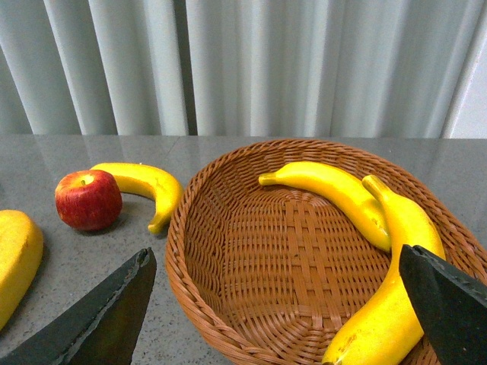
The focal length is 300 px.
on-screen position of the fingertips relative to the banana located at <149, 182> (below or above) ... below
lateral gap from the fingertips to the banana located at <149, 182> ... left by 13.2 centimeters
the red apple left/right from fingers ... left by 18.1 centimeters
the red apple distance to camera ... 33.3 centimeters
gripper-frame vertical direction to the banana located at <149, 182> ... down
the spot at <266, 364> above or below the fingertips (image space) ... below
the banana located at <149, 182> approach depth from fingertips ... 26.8 centimeters
